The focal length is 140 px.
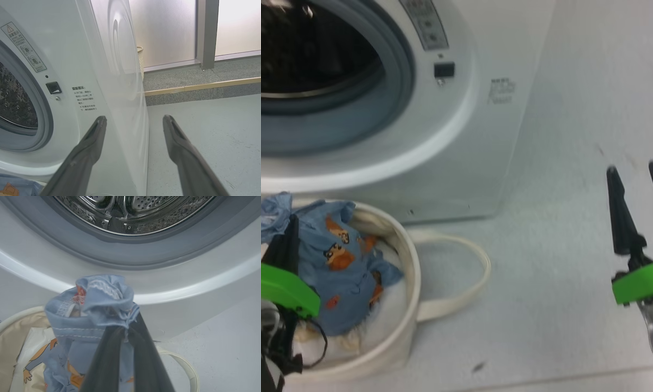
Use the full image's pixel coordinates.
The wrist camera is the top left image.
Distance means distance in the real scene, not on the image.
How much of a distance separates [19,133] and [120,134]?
35.0 centimetres

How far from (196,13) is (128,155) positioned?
1.100m

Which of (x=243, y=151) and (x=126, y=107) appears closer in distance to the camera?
(x=126, y=107)

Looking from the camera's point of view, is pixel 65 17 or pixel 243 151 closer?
pixel 65 17

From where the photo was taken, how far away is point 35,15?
0.186 m

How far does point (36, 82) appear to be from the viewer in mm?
266

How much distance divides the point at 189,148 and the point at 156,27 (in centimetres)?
115.8

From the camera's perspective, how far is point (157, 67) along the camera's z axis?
117.9 cm

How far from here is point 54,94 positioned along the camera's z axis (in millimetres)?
273

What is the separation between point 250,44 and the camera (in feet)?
3.425

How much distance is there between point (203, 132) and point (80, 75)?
71.0 cm

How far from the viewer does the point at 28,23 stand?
0.630 ft

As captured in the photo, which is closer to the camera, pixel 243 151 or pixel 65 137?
pixel 65 137

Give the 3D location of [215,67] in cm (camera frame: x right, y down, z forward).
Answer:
(64.5, -23.5, 107.0)

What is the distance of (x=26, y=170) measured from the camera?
16.74 inches

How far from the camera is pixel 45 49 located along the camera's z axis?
0.209 meters

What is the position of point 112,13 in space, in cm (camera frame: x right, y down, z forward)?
(-3.9, -17.9, 30.3)
